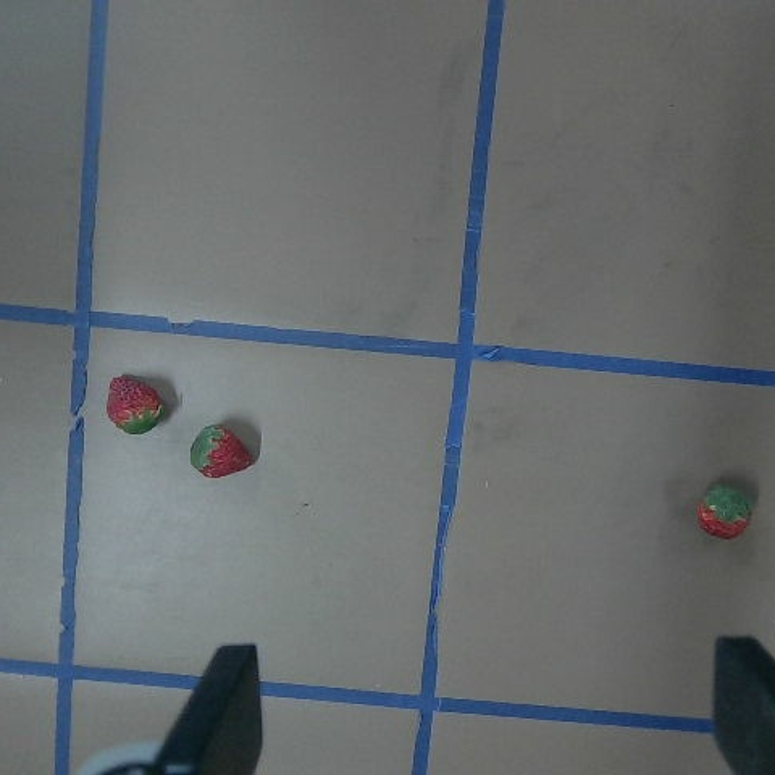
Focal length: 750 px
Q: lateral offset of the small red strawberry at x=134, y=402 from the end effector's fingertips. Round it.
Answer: 19 centimeters left
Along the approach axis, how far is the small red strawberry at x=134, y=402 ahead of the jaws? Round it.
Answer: 30 centimeters
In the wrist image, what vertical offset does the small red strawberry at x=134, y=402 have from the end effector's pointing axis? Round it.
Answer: 2 centimeters up
